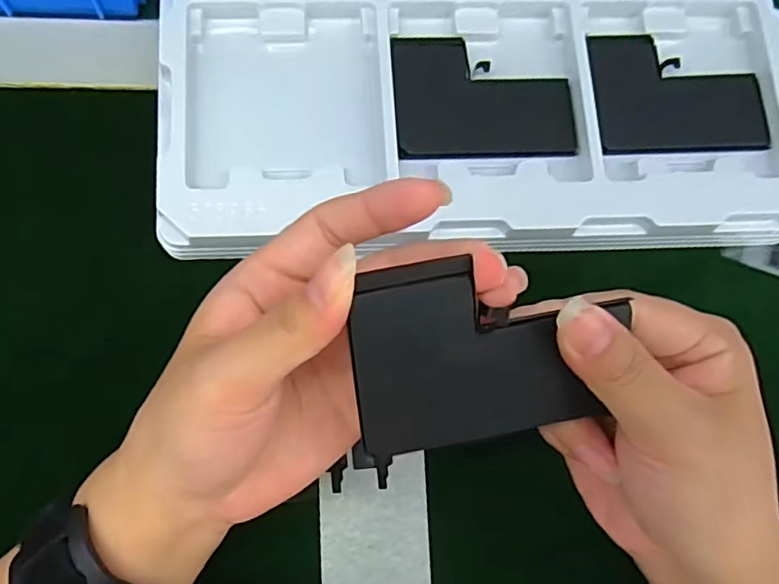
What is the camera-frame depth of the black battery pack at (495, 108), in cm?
30.1
